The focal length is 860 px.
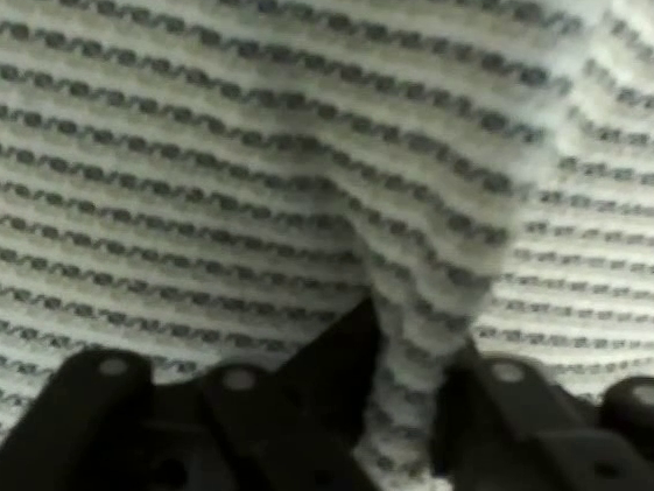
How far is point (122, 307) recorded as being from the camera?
155mm

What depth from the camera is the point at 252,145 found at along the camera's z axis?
0.475 ft

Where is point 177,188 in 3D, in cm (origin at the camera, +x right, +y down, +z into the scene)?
(-2.6, -1.0, 14.7)

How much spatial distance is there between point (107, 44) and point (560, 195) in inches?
3.16

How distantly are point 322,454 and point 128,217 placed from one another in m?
0.07

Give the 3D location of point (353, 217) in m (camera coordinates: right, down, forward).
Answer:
(0.004, -0.005, 0.148)

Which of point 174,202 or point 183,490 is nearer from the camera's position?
point 183,490

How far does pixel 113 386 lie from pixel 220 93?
0.05 m

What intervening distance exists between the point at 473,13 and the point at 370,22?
0.052 feet

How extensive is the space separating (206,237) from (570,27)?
68mm

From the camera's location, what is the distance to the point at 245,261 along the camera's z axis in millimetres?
155

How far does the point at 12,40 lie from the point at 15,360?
0.06m

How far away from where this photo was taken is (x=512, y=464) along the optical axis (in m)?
0.12

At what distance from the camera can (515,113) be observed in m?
0.13

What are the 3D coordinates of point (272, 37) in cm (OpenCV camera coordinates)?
(-0.9, -3.3, 13.7)

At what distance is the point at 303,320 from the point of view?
0.529 feet

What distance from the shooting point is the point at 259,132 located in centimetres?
14.4

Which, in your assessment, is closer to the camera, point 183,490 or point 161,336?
point 183,490

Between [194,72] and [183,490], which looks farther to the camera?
[194,72]

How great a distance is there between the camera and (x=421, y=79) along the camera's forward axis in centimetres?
13.4

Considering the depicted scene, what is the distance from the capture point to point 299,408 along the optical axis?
11.8 cm
